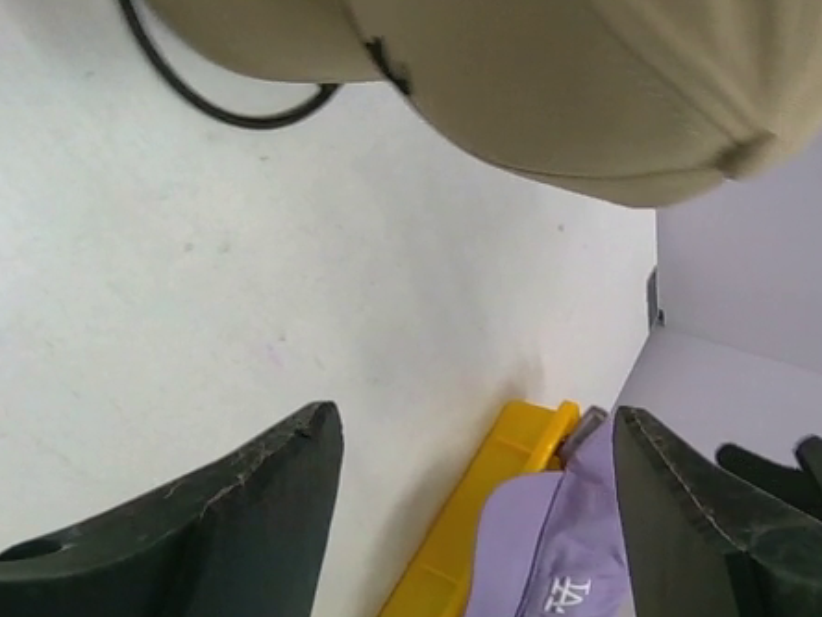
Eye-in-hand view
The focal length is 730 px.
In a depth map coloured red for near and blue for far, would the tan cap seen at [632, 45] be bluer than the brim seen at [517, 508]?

No.

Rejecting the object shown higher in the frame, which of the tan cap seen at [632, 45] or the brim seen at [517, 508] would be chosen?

The brim.

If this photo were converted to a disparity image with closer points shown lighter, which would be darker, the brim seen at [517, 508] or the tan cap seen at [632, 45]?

The brim.

